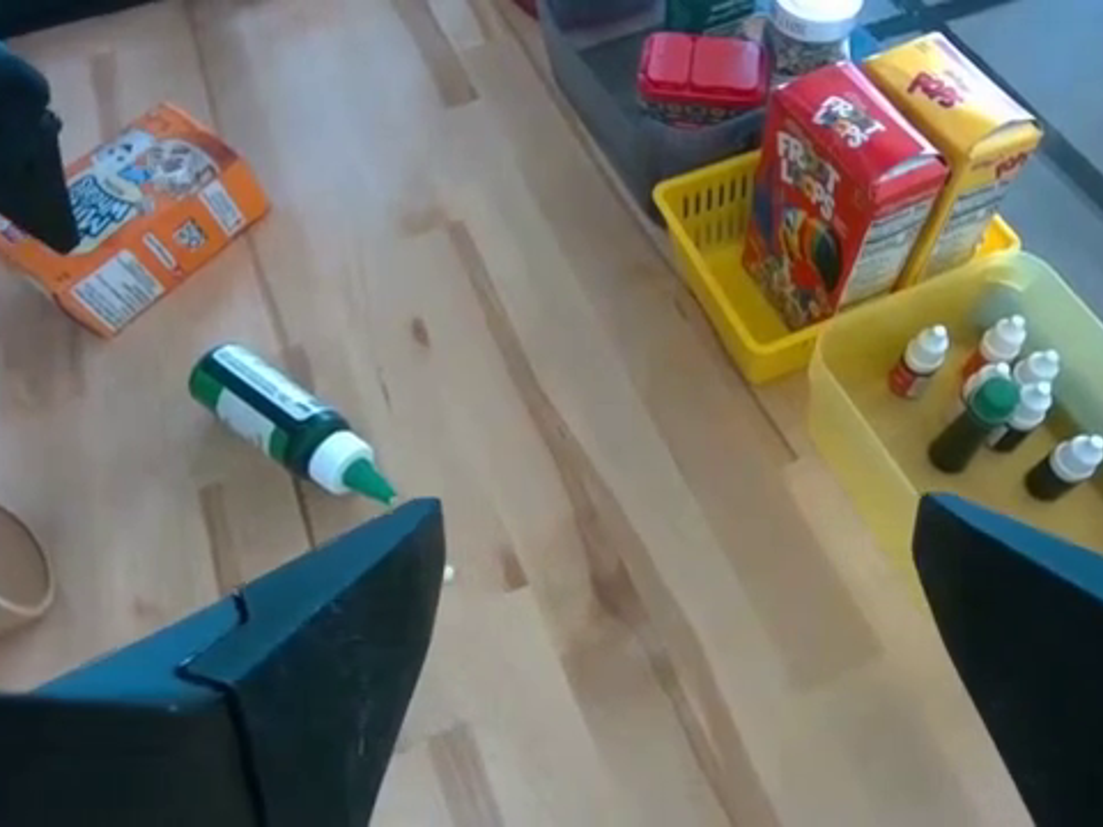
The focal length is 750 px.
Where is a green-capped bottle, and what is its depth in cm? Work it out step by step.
Position in the image: (272, 412)
Endpoints: (277, 461), (318, 400)
Size in the image = sqrt((318 - 277)^2 + (461 - 400)^2) = 73 px
Real size ≈ 3.3 cm
Depth = focal length * real size / size in the image = 750 * 3.3 / 73 = 33.9 cm
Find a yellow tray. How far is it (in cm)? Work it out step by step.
Position in the image: (702, 198)
Endpoints: (700, 168), (787, 374)
Size in the image = sqrt((787 - 700)^2 + (374 - 168)^2) = 224 px
Real size ≈ 11.6 cm
Depth = focal length * real size / size in the image = 750 * 11.6 / 224 = 38.8 cm
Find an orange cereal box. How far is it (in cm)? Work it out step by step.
Position in the image: (164, 187)
Endpoints: (40, 286), (226, 147)
Size in the image = sqrt((226 - 40)^2 + (286 - 147)^2) = 232 px
Real size ≈ 11.8 cm
Depth = focal length * real size / size in the image = 750 * 11.8 / 232 = 38.1 cm
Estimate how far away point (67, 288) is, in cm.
37.4
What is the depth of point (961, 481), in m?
0.365
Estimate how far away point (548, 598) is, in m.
0.339
